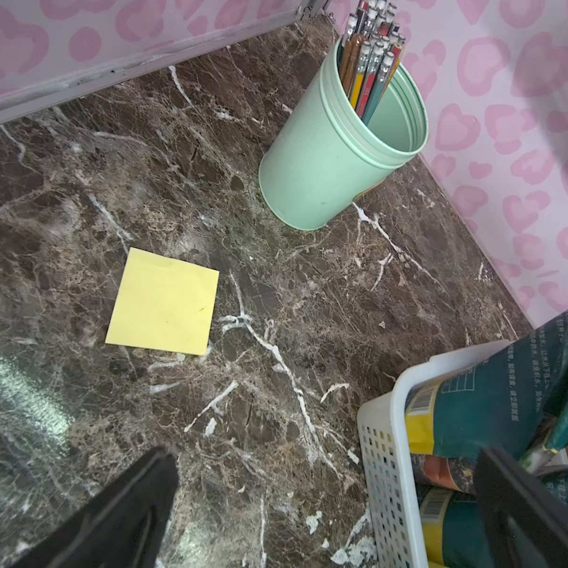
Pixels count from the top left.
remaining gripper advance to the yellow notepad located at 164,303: 17.9 cm
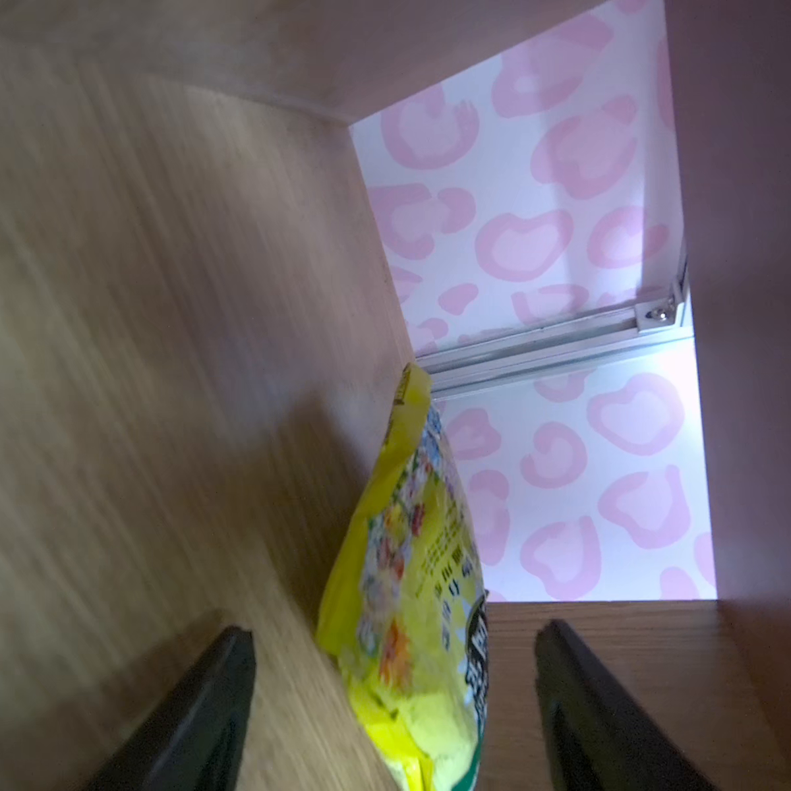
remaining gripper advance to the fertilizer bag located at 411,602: 3.0 cm
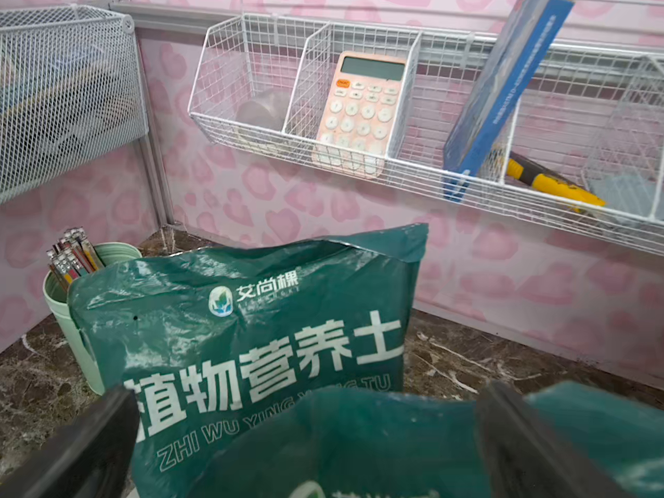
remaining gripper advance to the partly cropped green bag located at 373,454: 1.6 cm
